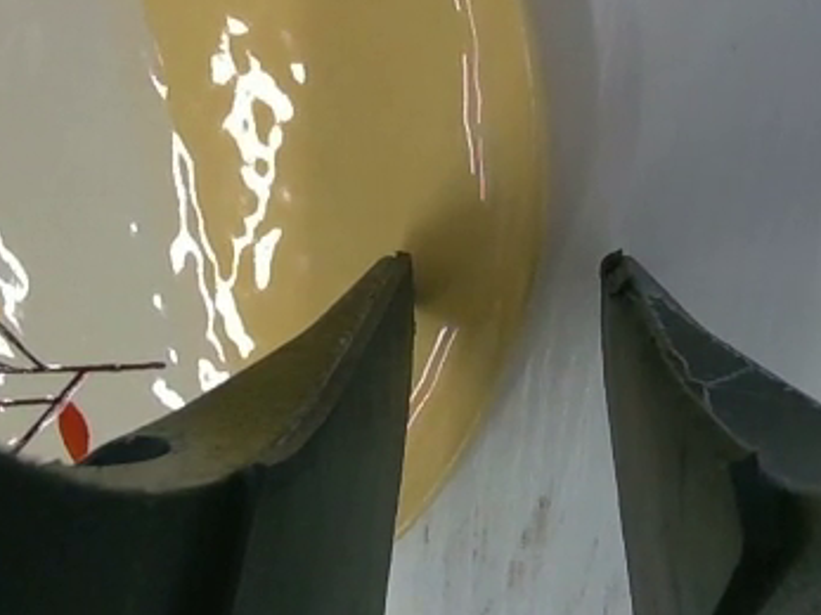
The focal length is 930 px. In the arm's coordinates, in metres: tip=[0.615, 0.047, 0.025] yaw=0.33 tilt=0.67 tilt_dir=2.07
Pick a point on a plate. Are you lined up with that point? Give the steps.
Plate: pixel (147, 29)
Where the gripper would land if lowered vertically: (520, 263)
Gap right in the picture ~ -0.061 m
Gap up in the picture ~ 0.039 m
Picture right, in the arm's axes = (cos(yaw), sin(yaw)) = (cos(0.33), sin(0.33)) = (0.946, 0.324)
Picture up, in the arm's axes = (-sin(yaw), cos(yaw)) = (-0.324, 0.946)
Move = gap right * picture right + gap up * picture up = -0.061 * (0.946, 0.324) + 0.039 * (-0.324, 0.946) = (-0.070, 0.017) m
New position = tip + move = (0.615, 0.047) + (-0.070, 0.017) = (0.545, 0.064) m
Distance to move = sqrt((-0.070)**2 + 0.017**2) = 0.072 m
Lined up (within 0.02 m)? 0.072 >= 0.02, so no
